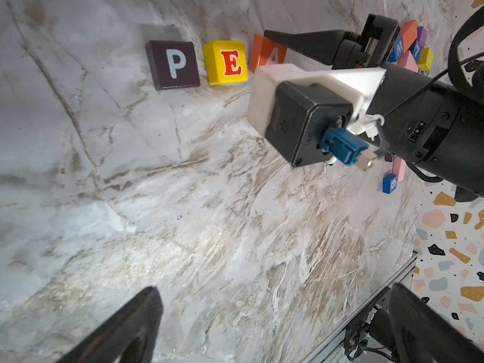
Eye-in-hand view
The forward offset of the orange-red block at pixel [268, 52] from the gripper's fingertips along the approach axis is 0.155 m.
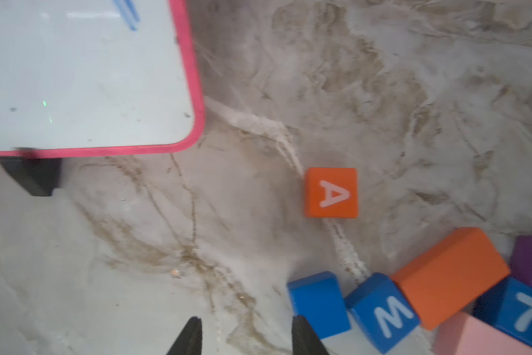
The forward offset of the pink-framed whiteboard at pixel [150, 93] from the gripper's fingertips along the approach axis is 0.060 m.
